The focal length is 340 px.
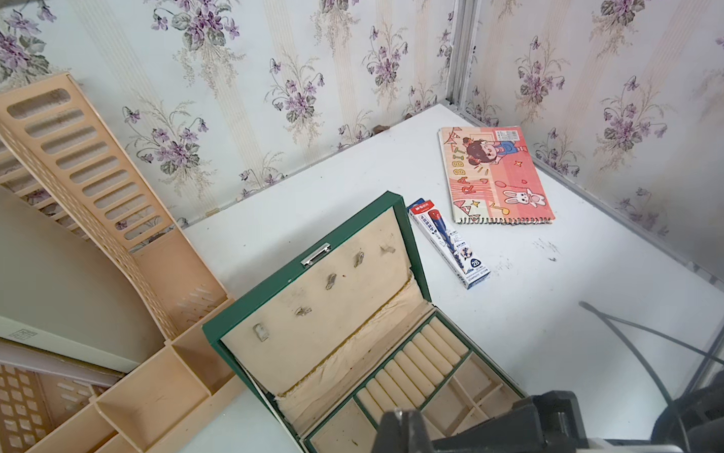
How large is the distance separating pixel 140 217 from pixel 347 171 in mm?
368

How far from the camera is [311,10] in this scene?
62.2cm

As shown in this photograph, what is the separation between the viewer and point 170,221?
2.107ft

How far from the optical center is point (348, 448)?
39.2 centimetres

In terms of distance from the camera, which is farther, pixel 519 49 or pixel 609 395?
pixel 519 49

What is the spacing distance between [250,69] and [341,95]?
195mm

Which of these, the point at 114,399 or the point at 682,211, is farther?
the point at 682,211

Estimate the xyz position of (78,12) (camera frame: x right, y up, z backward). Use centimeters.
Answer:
(-34.8, 24.8, -47.6)

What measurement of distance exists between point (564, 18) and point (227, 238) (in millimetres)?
748

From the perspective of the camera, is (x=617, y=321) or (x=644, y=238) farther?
(x=644, y=238)

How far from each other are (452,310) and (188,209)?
519 millimetres

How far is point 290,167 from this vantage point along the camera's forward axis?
0.772 metres

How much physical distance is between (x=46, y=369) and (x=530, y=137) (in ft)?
2.956

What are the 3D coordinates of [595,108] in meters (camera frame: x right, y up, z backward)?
(0.476, 0.225, -0.646)

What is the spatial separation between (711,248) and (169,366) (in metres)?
0.895

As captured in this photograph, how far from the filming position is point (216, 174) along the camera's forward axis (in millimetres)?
688

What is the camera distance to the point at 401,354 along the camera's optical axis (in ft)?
1.436

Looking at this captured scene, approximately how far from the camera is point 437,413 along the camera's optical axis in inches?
15.32

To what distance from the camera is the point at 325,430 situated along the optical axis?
15.83 inches

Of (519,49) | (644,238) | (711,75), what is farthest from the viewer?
(519,49)

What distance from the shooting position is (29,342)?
13.05 inches

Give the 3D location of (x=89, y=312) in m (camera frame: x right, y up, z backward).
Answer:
(-0.292, -0.088, -0.408)

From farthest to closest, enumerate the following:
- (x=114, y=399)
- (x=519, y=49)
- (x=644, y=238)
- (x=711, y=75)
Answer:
(x=519, y=49)
(x=644, y=238)
(x=711, y=75)
(x=114, y=399)
